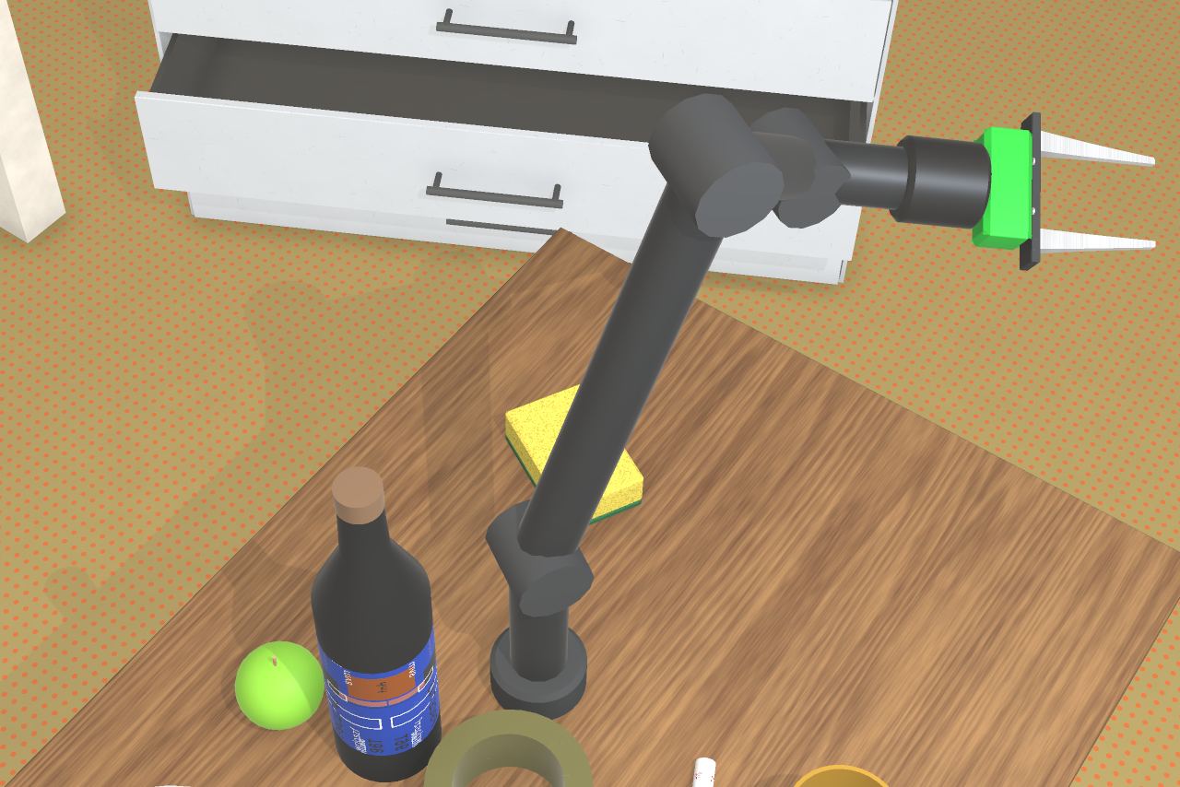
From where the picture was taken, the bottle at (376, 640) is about 1.1 metres away.
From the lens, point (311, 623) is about 1.4 metres away.
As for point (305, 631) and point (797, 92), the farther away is point (797, 92).
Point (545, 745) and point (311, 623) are 0.2 metres apart.
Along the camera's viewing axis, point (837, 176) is 1.2 metres out.
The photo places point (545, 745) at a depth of 1.3 metres.
